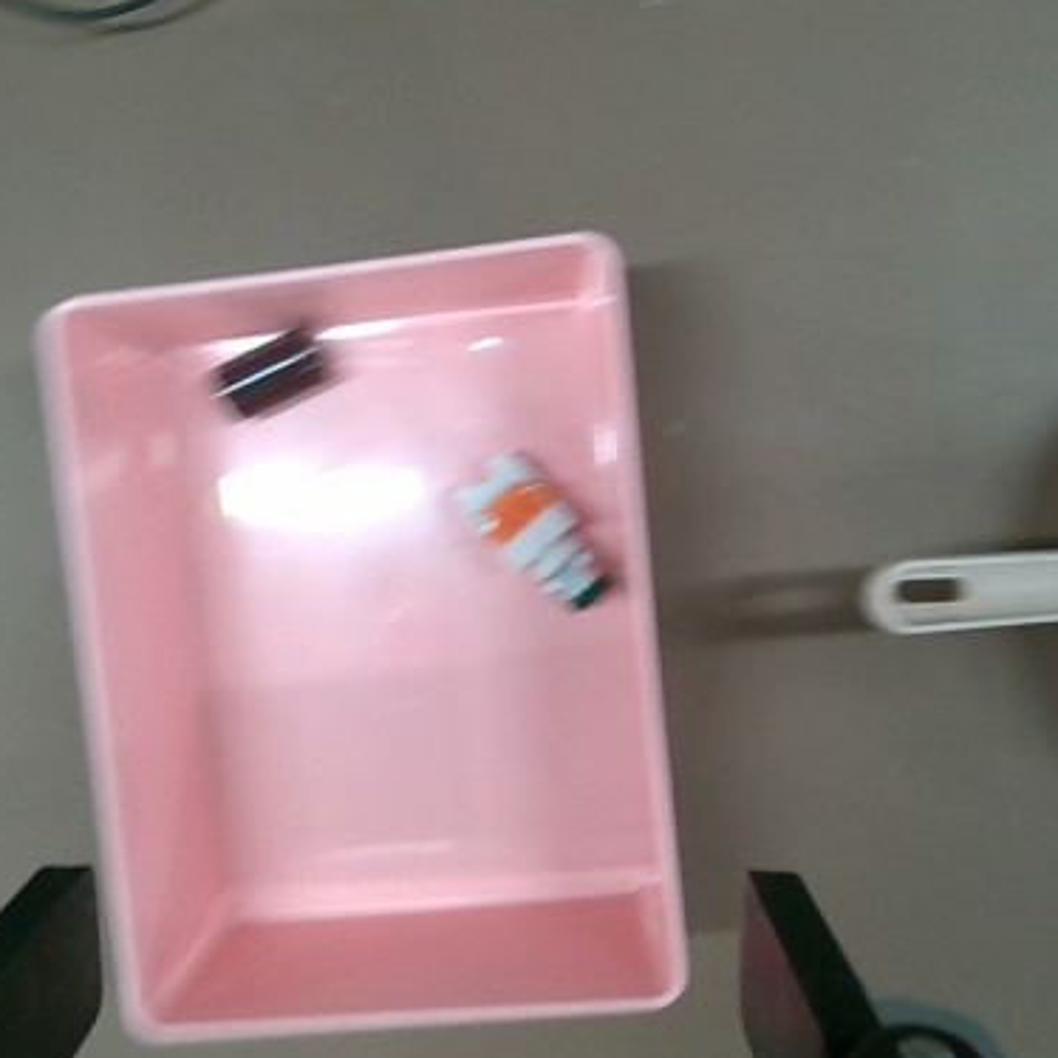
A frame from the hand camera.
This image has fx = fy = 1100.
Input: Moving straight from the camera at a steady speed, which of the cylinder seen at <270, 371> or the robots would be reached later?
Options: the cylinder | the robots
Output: the cylinder
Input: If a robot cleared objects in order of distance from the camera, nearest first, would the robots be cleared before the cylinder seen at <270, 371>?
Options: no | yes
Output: yes
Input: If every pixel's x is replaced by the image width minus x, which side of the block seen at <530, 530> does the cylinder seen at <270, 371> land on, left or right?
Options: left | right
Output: right
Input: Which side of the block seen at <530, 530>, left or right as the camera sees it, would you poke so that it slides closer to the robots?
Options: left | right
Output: right
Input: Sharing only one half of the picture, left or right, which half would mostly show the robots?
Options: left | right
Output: left
